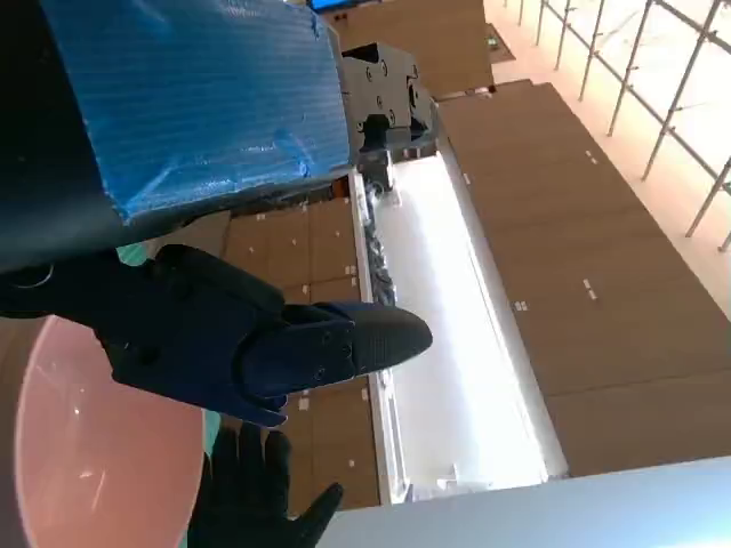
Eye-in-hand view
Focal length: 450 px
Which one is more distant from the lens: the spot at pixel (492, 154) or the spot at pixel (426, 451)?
The spot at pixel (492, 154)

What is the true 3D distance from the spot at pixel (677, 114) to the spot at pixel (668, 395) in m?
2.28m

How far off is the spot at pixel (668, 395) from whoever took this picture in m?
1.80m

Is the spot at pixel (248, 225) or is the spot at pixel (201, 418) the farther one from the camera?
The spot at pixel (248, 225)

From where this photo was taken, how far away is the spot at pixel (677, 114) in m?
3.10m

